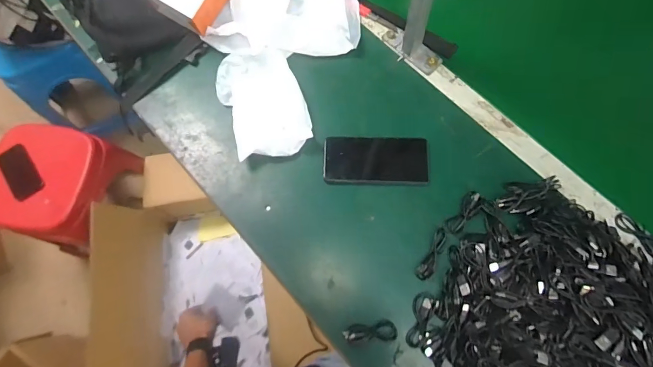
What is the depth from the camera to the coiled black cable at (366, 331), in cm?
51.1
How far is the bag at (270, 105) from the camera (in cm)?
60.4
